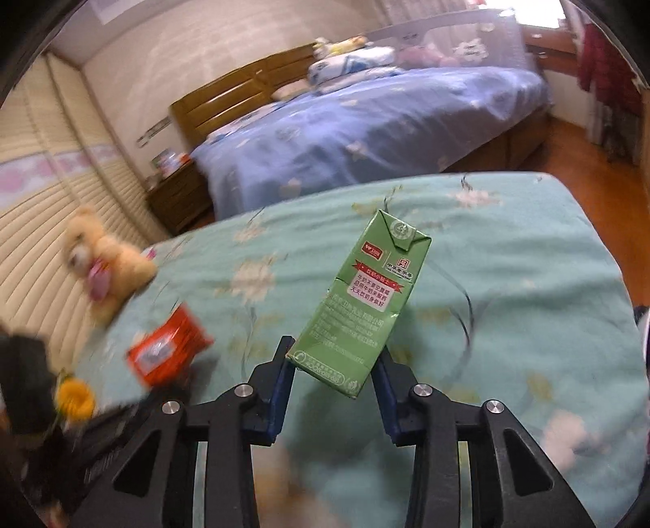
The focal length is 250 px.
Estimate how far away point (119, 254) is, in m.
0.336
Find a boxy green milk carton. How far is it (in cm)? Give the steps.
Location: (339, 347)
Edges: (333, 283), (395, 320)
Span in pixels = sqrt((395 - 333)**2 + (320 - 283)**2) = 72 px
Actual span ~ 2.9 cm
Distance = focal length * actual span / span in pixels = 250 * 2.9 / 72 = 10.1 cm
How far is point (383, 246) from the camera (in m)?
0.106
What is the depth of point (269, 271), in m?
0.240
